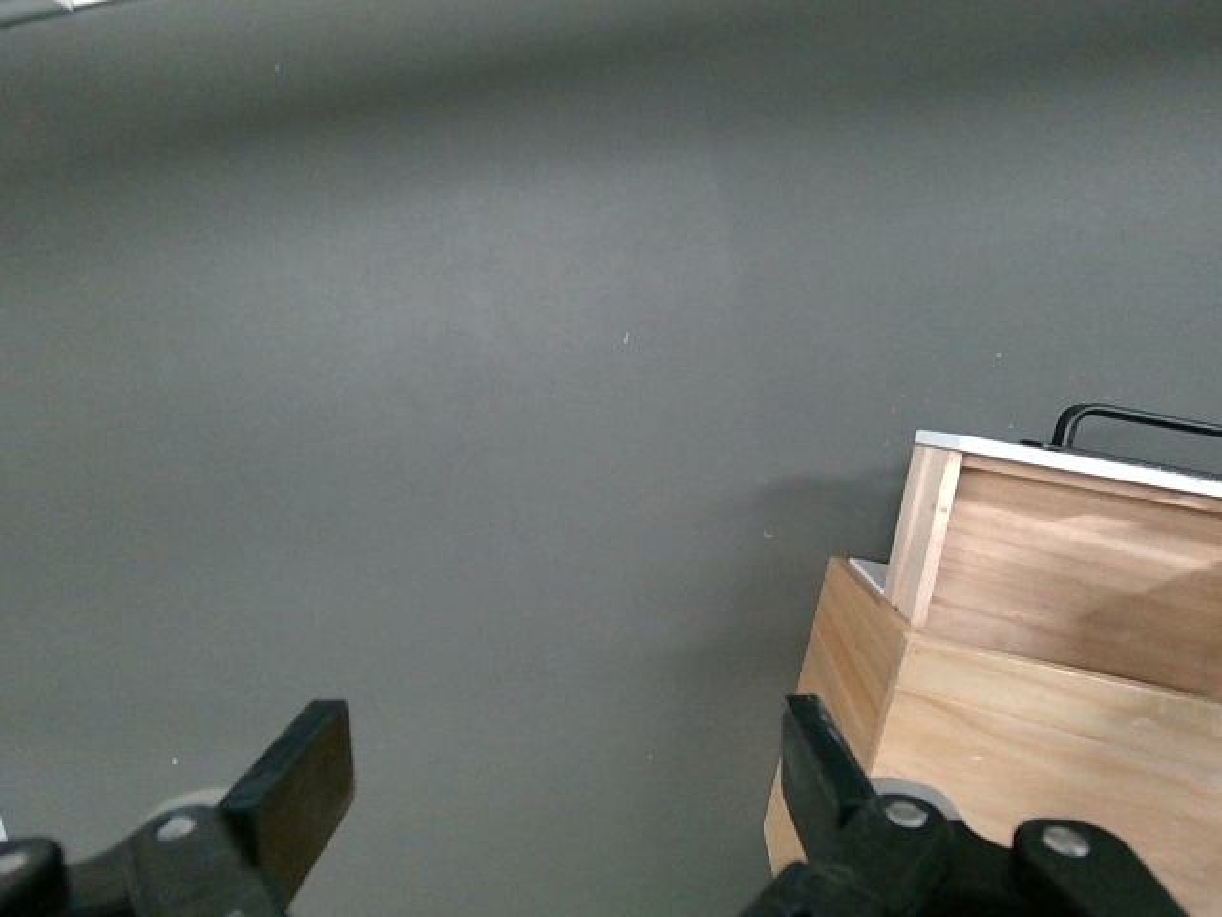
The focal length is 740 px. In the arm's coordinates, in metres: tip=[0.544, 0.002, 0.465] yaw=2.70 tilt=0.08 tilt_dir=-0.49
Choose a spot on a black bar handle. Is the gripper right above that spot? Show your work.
Black bar handle: at (1066, 425)
Where the gripper would land: (651, 492)
Error right in the image ~ 0.267 m
Error up in the image ~ 0.058 m
Image right, in the arm's axes = (cos(yaw), sin(yaw)) = (cos(2.70), sin(2.70)) = (-0.904, 0.427)
Image up, in the arm's axes = (-sin(yaw), cos(yaw)) = (-0.427, -0.904)
Move = error right * image right + error up * image up = 0.267 * (-0.904, 0.427) + 0.058 * (-0.427, -0.904) = (-0.266, 0.062) m
Goal = tip + move = (0.544, 0.002) + (-0.266, 0.062) = (0.278, 0.064) m
Distance to move = sqrt((-0.266)**2 + 0.062**2) = 0.273 m
Lined up (within 0.02 m)? 0.273 >= 0.02, so no
